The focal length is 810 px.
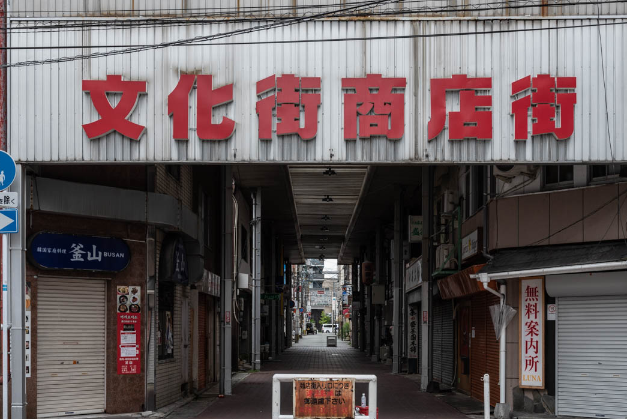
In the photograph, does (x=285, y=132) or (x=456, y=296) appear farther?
(x=456, y=296)

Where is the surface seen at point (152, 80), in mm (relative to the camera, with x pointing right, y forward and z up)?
(-2809, 14184, 2249)

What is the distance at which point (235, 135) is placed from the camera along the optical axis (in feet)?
46.1

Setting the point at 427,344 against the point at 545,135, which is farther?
the point at 427,344

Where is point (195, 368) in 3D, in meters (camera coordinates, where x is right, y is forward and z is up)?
(-3.37, 23.10, -4.56)

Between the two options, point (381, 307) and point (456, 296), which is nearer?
point (456, 296)

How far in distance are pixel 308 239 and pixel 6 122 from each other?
151 ft

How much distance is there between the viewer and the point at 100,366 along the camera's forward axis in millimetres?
15998

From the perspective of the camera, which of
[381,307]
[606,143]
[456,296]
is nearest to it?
[606,143]

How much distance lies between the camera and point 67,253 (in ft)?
50.0

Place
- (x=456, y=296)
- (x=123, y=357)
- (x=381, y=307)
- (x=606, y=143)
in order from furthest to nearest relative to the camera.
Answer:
(x=381, y=307)
(x=456, y=296)
(x=123, y=357)
(x=606, y=143)

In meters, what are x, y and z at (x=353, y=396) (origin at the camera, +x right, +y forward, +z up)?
(0.70, 14.05, -3.27)

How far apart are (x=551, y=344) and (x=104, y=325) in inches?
356

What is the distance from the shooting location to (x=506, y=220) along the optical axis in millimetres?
17175

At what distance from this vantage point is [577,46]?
14.0 meters

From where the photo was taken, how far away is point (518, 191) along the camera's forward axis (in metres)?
17.2

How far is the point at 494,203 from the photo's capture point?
17.7m

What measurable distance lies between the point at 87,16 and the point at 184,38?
5.99 ft

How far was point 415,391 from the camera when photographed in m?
23.4

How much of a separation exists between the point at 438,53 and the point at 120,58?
5567 millimetres

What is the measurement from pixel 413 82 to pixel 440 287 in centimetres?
1073

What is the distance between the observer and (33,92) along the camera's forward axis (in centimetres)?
1409

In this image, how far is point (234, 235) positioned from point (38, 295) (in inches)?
617
